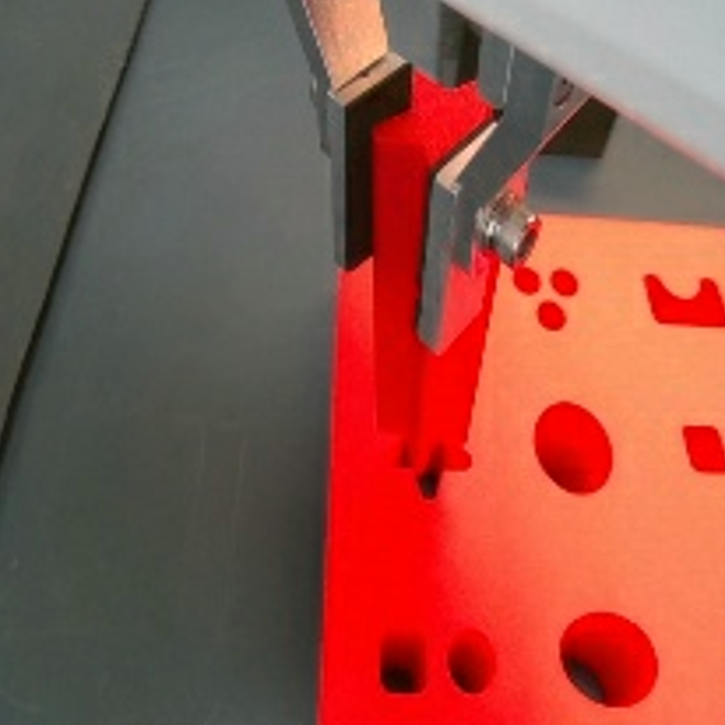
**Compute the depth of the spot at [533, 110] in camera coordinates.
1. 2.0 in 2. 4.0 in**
2

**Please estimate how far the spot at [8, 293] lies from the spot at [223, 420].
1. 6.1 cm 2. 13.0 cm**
2

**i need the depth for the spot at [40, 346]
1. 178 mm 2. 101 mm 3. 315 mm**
3

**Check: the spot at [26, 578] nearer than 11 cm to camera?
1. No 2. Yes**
1

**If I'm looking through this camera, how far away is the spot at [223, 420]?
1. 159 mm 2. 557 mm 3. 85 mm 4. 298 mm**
4

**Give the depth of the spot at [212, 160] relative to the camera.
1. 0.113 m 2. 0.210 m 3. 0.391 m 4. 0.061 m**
3

